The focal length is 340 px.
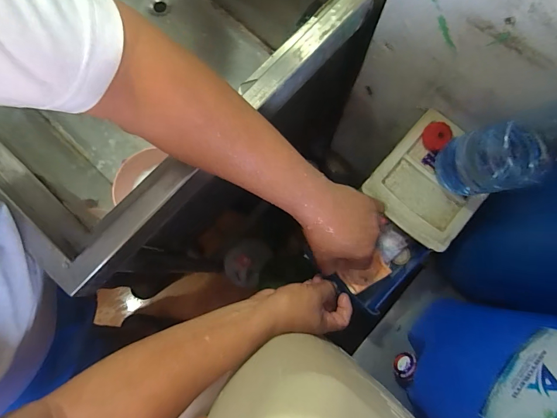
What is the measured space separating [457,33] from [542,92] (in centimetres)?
10.8

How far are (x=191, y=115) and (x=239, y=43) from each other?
0.71 meters

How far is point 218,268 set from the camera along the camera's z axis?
100.9 cm

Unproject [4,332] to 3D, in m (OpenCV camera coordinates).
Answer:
(-0.255, 0.115, 0.316)

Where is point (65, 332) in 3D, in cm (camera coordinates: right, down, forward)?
(-36.6, 21.1, 58.1)

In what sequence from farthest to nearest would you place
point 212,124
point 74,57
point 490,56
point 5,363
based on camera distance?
point 490,56 > point 5,363 > point 212,124 > point 74,57

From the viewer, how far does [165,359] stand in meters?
0.34

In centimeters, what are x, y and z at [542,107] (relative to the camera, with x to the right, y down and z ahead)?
(28.5, -10.9, 36.5)

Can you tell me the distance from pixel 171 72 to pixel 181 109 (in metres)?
0.03

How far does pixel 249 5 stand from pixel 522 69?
0.67 m

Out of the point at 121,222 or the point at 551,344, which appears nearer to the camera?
the point at 551,344

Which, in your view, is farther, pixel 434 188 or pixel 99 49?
pixel 434 188

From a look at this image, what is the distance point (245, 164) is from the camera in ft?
1.02

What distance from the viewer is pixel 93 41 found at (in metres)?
0.22

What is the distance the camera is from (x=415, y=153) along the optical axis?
0.47m

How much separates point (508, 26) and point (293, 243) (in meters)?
0.74

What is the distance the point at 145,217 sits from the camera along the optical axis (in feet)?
1.19

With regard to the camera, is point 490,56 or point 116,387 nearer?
point 116,387

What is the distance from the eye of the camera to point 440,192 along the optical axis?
46.6cm

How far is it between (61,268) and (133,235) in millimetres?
76

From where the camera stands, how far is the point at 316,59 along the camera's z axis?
0.41m

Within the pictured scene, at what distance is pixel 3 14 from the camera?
18.4cm

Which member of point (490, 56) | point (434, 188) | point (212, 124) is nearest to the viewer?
point (212, 124)
